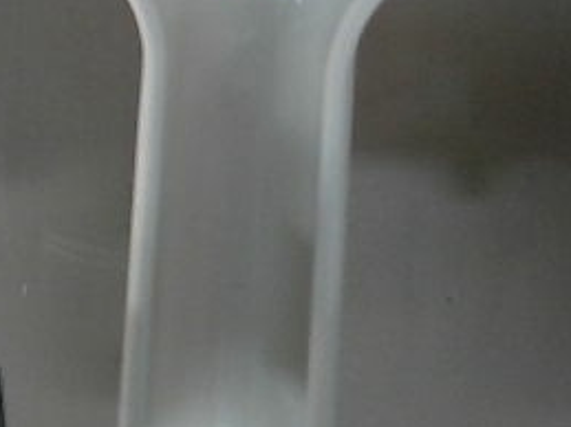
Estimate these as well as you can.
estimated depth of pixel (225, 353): 15.5 centimetres.
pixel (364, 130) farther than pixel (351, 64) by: 6.2 centimetres.
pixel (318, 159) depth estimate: 15.3 centimetres.
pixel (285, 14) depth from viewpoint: 15.5 centimetres.
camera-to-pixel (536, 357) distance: 23.0 centimetres.
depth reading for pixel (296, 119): 15.4 centimetres.
